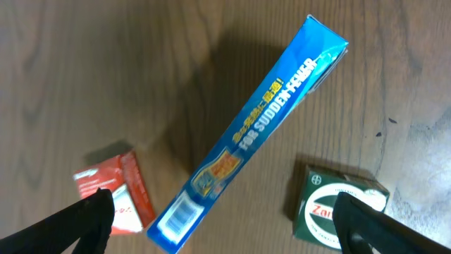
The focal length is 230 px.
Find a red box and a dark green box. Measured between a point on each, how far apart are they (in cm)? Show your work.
Red box: pixel (113, 175), depth ≈ 24.5 cm
Dark green box: pixel (326, 182), depth ≈ 19.1 cm
Difference across the image ≈ 20.5 cm
Depth difference = 24.5 - 19.1 = 5.4 cm
Straight-line distance = √(difference across the image² + depth difference²) = √(20.5² + 5.4²) = 21.2 cm
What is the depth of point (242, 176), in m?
0.238
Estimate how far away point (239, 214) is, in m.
0.242
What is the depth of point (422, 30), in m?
0.183
